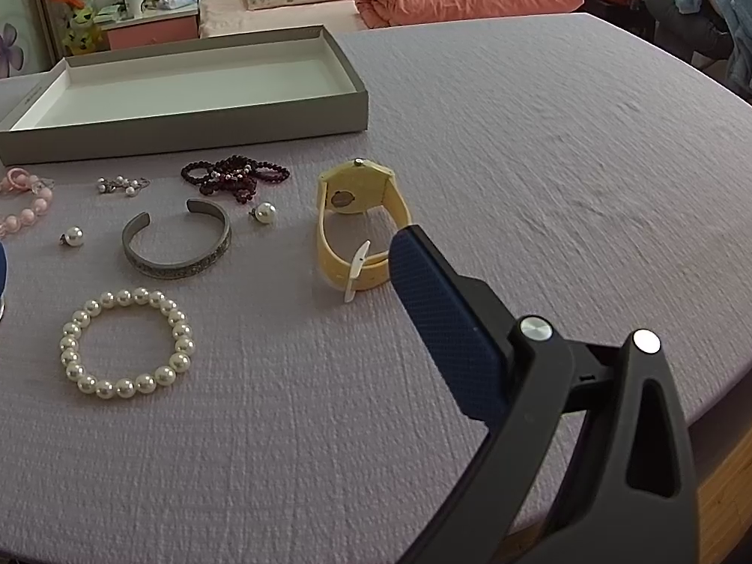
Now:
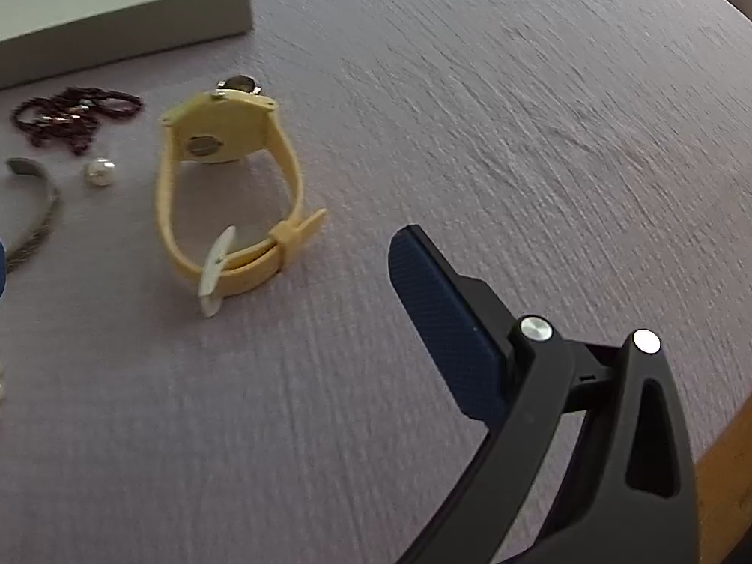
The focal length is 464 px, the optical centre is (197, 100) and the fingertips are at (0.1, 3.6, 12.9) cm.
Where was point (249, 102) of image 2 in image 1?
[378, 169]
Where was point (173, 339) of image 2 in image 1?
[323, 316]
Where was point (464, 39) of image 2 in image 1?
[518, 142]
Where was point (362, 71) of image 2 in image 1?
[444, 162]
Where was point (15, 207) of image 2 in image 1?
[192, 234]
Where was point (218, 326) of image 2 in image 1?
[353, 309]
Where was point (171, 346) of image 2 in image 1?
[321, 320]
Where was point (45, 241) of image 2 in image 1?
[221, 256]
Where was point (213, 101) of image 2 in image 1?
[355, 166]
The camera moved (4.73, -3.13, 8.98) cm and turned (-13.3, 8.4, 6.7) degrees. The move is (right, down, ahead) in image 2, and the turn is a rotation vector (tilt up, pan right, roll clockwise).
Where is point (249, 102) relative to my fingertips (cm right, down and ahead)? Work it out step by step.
In image 1: (378, 169)
Lens distortion: too large to triangulate
Depth ≈ 17.9 cm
Right of the camera = (x - centre x) * depth / focal length = (249 - 197) * 17.9 / 464 = 2.0 cm
Down from the camera = (y - centre y) * depth / focal length = (102 - 100) * 17.9 / 464 = 0.1 cm
From the fingertips = (right, down, depth) - fingertips = (2.0, 0.1, 17.9) - (0.1, 3.6, 12.9) = (1.9, -3.5, 5.0) cm
Between the fingers? no
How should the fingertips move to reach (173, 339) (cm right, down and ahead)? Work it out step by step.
In image 1: (323, 316)
Lens distortion: large, but it mostly cancels out here
Corrected for the turn = (323, 316) rotated by (13.3, -8.4, -6.7) degrees = (262, 181)
Disparity in y = 181 - 339 = -158 px
Pixels from centre = 181 - 100 = 81 px
Depth = (focal length * move down - pixels from centre * move ahead) / disparity = (464 * (-3.13) - 81 * 8.98) / (-158) = (-1452.32 - 727.38) / (-158) = -2179.7 / (-158) = 13.8 cm
Right of the camera ≈ -0.8 cm
Down from the camera ≈ 7.9 cm
From the fingertips = (right, down, depth) - fingertips = (-0.8, 7.9, 13.8) - (0.1, 3.6, 12.9) = (-0.9, 4.3, 0.9) cm
Between the fingers? no
